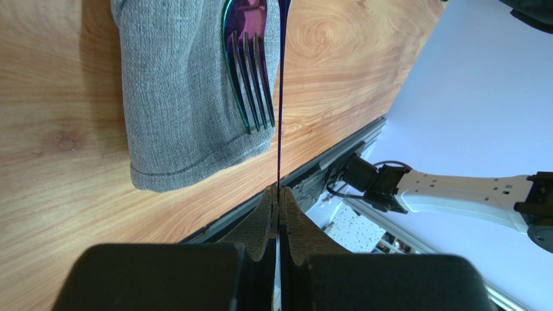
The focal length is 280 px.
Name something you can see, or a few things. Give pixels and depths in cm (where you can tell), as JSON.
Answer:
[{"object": "purple utensil", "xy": [280, 97]}, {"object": "fork", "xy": [250, 77], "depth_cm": 14.2}]

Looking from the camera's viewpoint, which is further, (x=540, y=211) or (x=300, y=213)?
(x=540, y=211)

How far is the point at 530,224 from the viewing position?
32.7 cm

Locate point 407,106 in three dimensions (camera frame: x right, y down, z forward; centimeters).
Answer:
(34.7, -14.1, 76.2)

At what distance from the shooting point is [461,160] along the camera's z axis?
2.401ft

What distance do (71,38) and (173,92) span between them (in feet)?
0.117

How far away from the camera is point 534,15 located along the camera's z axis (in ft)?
1.680

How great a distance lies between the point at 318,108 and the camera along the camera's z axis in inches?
12.44

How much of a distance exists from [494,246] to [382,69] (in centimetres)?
62.5

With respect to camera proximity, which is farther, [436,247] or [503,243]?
[436,247]

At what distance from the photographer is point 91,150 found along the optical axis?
119mm

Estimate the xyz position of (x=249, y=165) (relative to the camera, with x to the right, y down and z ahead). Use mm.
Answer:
(-28, 6, 252)

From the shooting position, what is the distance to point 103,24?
0.098 meters

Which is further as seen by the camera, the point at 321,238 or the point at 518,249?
the point at 518,249

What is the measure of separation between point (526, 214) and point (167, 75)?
1.349 ft

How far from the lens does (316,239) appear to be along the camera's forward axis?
8.1 centimetres

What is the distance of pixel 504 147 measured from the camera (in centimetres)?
66.6

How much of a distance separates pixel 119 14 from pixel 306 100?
20.1 centimetres
